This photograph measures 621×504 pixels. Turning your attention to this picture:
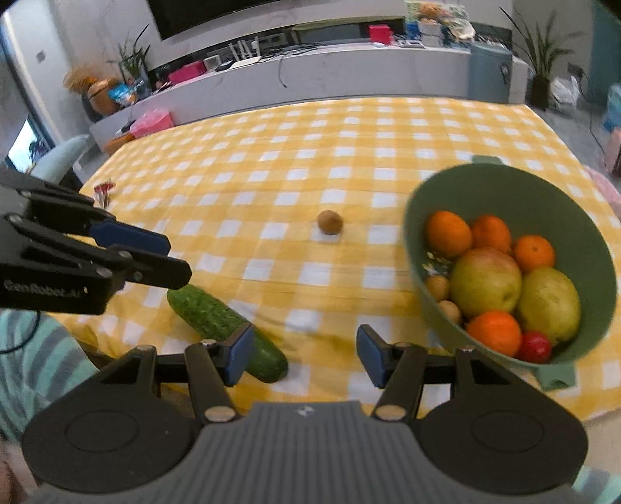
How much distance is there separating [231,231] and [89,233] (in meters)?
0.22

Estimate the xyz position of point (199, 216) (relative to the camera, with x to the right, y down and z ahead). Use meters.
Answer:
(-0.153, -0.063, 0.392)

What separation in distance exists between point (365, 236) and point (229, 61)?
2.00 m

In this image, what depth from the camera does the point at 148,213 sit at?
431mm

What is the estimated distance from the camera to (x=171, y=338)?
0.895ft

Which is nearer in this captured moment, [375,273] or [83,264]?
[83,264]

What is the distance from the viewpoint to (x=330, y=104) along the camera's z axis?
554 millimetres

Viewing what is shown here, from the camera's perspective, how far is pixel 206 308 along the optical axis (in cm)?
24.7

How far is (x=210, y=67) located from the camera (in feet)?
5.64

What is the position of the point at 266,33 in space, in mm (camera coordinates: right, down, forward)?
(-274, -1540, 1511)

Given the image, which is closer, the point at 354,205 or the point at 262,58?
the point at 354,205

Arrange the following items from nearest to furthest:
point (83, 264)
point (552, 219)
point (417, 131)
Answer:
point (83, 264)
point (552, 219)
point (417, 131)

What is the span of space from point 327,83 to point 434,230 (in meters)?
1.68

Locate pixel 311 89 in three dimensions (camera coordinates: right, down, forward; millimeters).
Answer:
(28, -1059, 1581)

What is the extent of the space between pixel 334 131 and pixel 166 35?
6.655ft

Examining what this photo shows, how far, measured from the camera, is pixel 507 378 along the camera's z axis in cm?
6.2

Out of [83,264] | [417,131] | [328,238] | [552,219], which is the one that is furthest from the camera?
[417,131]

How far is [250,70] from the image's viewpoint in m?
1.51

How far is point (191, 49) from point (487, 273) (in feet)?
7.81

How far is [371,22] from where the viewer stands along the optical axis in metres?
1.37

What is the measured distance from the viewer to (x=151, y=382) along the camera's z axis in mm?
63

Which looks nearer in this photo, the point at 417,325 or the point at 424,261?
the point at 417,325

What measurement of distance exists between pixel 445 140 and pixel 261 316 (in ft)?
1.28
